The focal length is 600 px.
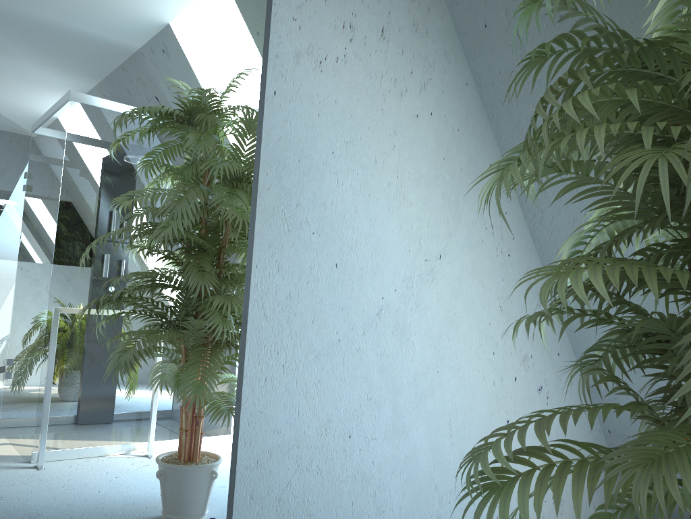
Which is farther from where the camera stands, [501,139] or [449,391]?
[501,139]

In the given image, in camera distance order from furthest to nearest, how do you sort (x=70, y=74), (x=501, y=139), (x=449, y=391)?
(x=501, y=139)
(x=449, y=391)
(x=70, y=74)

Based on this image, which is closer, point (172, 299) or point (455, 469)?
point (172, 299)

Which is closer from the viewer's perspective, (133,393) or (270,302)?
(133,393)

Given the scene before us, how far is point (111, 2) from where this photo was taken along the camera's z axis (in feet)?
4.67

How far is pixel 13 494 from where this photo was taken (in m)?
1.27

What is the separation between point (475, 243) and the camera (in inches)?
87.2

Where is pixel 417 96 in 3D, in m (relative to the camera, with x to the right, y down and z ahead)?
(0.25, -0.56, 2.04)

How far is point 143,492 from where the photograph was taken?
1.44 metres

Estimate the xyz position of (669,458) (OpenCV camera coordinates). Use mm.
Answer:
(418, 257, 773)

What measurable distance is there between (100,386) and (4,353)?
8.6 inches

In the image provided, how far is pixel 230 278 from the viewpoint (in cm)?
160

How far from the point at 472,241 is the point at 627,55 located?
121cm

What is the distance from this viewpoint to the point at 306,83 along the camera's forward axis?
1753 millimetres

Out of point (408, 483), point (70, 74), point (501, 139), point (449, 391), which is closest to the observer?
point (70, 74)

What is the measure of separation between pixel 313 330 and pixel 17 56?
1.00 m

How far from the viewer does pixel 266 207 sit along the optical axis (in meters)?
1.66

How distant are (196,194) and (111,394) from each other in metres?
0.53

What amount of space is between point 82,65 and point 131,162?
0.24 m

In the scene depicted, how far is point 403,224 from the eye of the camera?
199 centimetres

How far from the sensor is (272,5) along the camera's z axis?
1.69 metres

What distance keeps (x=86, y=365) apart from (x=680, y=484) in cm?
123

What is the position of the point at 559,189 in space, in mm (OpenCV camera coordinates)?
(798, -260, 2228)
